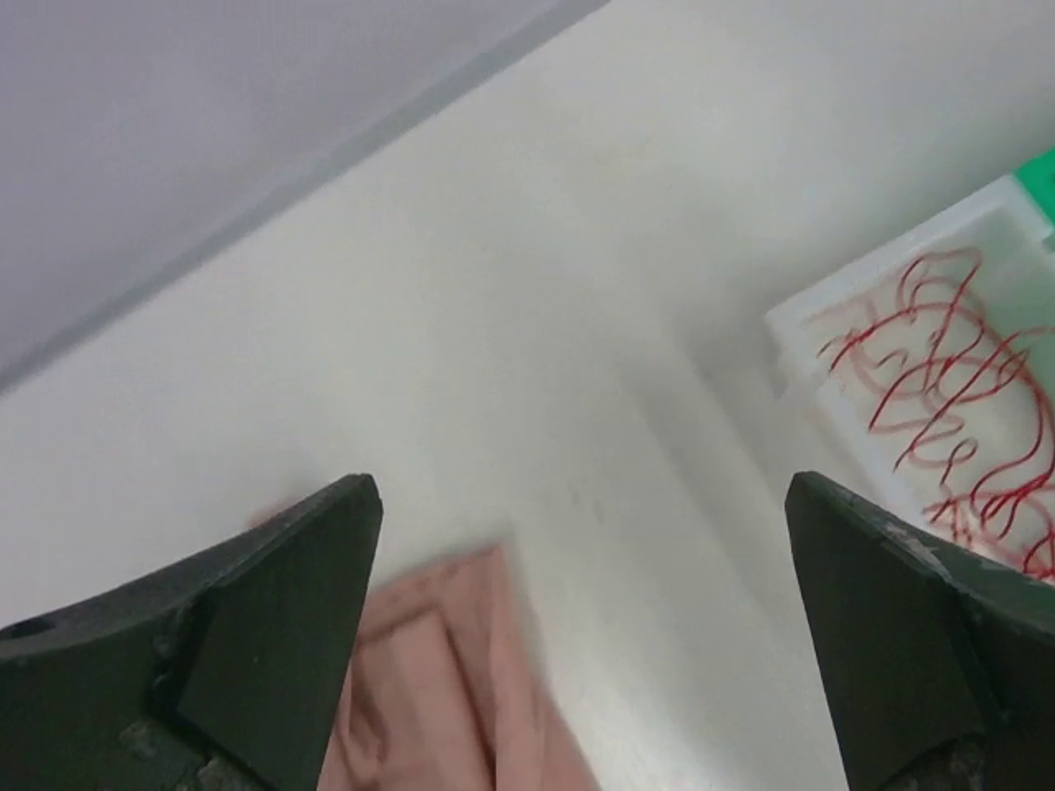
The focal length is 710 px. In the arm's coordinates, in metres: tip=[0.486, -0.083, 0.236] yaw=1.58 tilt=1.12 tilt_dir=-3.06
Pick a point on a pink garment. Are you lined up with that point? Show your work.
Pink garment: pixel (450, 725)
Spot straight below the gripper: (653, 531)
Offset right in the picture ≈ -0.096 m
Offset up in the picture ≈ -0.089 m
Picture right, in the arm's axes = (cos(yaw), sin(yaw)) = (cos(1.58), sin(1.58)) = (-0.009, 1.000)
Picture up, in the arm's axes = (-sin(yaw), cos(yaw)) = (-1.000, -0.009)
Move = offset right * picture right + offset up * picture up = -0.096 * (-0.009, 1.000) + (-0.089) * (-1.000, -0.009) = (0.090, -0.095) m
Goal = tip + move = (0.486, -0.083) + (0.090, -0.095) = (0.576, -0.178) m
Distance to move = sqrt(0.090^2 + (-0.095)^2) = 0.131 m
Lined up (within 0.02 m)? 0.131 >= 0.02, so no
